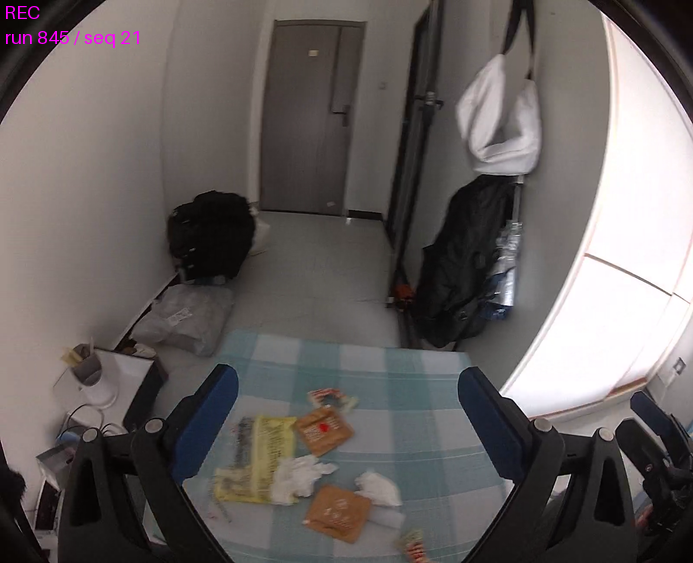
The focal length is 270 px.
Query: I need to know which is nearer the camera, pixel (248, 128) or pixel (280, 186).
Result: pixel (248, 128)
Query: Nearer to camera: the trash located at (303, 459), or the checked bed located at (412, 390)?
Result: trash
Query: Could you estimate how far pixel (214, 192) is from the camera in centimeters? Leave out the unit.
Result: 117.8
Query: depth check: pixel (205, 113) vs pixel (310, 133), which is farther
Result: pixel (310, 133)
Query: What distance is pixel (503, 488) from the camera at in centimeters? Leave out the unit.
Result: 24.4
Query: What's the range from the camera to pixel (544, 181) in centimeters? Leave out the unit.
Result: 40.4
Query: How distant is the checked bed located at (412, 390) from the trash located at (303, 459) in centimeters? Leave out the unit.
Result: 20.8
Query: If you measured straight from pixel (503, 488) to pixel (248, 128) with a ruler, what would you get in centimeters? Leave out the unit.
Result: 265.2
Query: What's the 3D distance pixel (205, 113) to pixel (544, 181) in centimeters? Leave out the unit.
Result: 170.4
